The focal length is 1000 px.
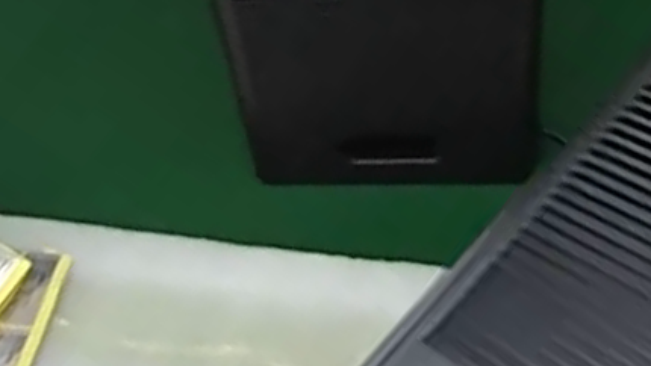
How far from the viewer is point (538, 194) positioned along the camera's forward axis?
30.9 cm

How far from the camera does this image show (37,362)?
604 millimetres

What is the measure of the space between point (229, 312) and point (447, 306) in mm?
324

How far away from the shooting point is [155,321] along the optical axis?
605 millimetres

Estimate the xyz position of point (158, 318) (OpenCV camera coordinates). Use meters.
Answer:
(-0.100, 0.082, 0.605)

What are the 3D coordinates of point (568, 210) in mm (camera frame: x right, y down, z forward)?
(75, 9, 302)

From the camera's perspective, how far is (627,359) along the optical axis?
0.271 meters

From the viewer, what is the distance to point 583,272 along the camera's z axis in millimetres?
287

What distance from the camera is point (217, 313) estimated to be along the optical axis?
0.606 metres

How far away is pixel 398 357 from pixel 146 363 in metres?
0.327

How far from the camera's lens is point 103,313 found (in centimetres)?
61.2

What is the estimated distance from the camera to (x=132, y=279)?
631mm

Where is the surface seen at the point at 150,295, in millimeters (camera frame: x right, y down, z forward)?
(-106, 69, 617)

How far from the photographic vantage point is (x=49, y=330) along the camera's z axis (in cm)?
62.2

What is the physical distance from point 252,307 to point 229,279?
0.084 feet
